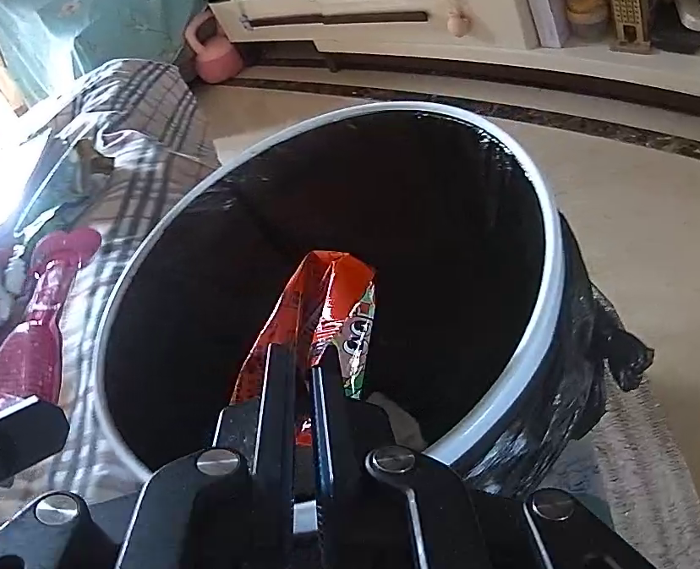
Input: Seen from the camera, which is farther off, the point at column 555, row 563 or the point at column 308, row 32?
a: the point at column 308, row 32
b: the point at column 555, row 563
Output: a
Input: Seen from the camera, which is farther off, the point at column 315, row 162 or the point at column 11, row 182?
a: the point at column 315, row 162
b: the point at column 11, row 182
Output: b
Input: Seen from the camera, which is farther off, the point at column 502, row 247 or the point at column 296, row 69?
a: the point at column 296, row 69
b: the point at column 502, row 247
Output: a
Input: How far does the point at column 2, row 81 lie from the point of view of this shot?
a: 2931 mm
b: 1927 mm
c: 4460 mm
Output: b
